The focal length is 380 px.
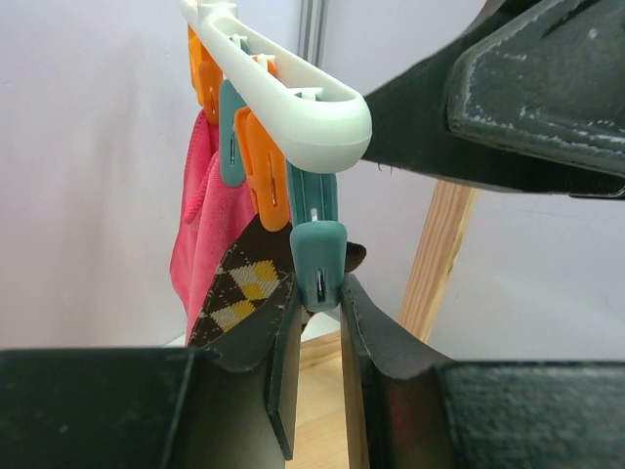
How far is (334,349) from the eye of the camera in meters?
0.635

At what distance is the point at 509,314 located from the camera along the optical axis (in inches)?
23.74

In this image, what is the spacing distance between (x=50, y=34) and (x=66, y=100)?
0.059 m

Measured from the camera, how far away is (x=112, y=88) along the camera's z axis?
42.2 cm

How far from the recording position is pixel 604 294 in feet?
1.686

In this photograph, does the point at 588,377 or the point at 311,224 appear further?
the point at 311,224

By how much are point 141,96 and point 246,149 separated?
347 mm

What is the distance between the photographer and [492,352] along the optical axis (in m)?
0.633

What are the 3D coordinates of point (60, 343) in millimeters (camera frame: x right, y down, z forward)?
(-325, 137, 476)

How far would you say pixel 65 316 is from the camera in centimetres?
47.0

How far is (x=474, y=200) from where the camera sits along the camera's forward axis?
40.6 cm

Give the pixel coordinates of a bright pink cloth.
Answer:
(200, 234)

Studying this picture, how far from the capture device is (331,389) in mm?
585

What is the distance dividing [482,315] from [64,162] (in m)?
0.627

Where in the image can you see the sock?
(239, 288)

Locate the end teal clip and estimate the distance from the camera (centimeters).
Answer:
(317, 249), 12.0 centimeters

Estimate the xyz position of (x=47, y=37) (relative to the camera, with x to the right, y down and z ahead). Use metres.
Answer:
(-0.257, -0.188, 0.359)

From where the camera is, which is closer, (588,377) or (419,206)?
(588,377)

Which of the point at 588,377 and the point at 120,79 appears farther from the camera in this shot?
the point at 120,79

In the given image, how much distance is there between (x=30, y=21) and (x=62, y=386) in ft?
1.465
